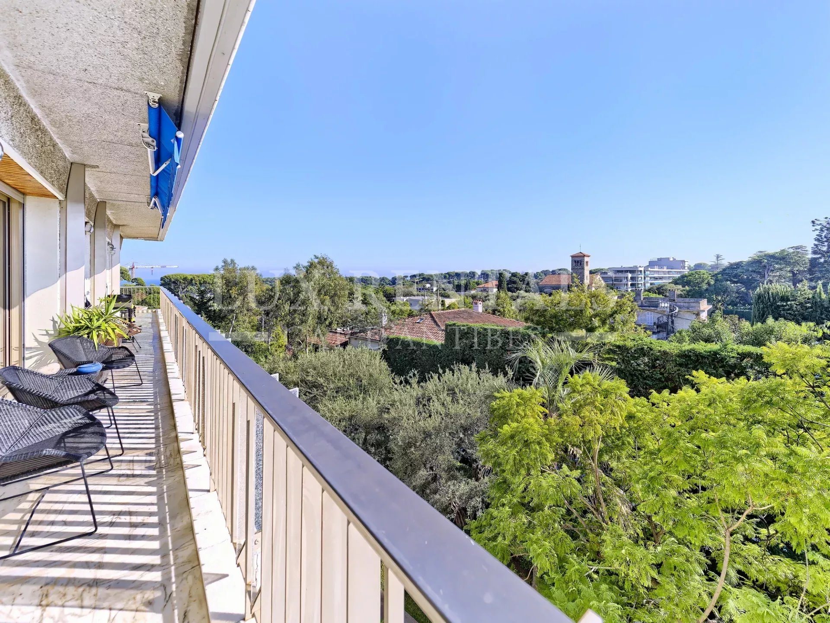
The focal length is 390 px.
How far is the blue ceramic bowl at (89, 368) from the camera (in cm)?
301.2
